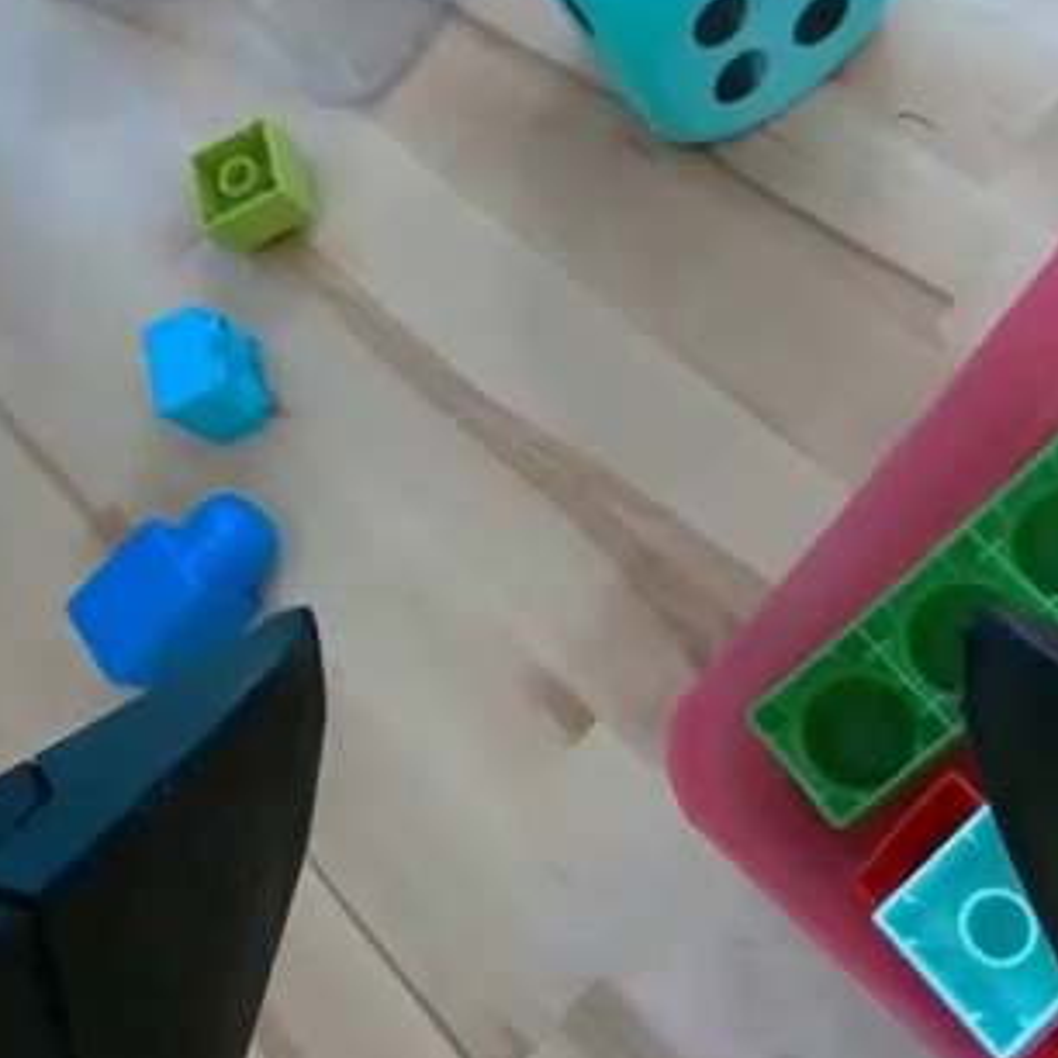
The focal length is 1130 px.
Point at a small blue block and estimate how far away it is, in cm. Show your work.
Location: (164, 606)
Edge pixels: (86, 645), (272, 525)
Size in the image = sqrt((272 - 86)^2 + (645 - 525)^2) = 221 px
Actual size: about 6.2 cm
Depth = focal length * actual size / size in the image = 1130 * 6.2 / 221 = 31.7 cm
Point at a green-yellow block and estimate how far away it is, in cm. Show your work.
Location: (247, 171)
Edge pixels: (197, 216), (302, 163)
Size in the image = sqrt((302 - 197)^2 + (216 - 163)^2) = 118 px
Actual size: about 3.8 cm
Depth = focal length * actual size / size in the image = 1130 * 3.8 / 118 = 36.4 cm
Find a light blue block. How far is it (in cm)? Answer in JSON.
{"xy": [956, 917], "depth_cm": 20.6}
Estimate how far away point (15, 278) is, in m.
0.422
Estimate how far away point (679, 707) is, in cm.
29.1
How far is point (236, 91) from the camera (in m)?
0.408
